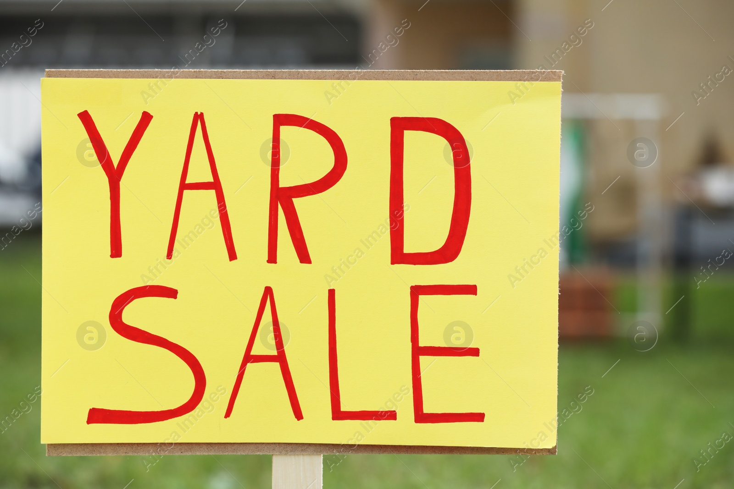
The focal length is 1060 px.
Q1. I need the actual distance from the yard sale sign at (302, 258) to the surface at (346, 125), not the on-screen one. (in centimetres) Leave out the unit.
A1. 8.2

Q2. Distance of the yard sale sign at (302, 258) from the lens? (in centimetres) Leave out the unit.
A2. 62.0

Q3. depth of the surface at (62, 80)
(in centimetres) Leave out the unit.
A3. 61.9

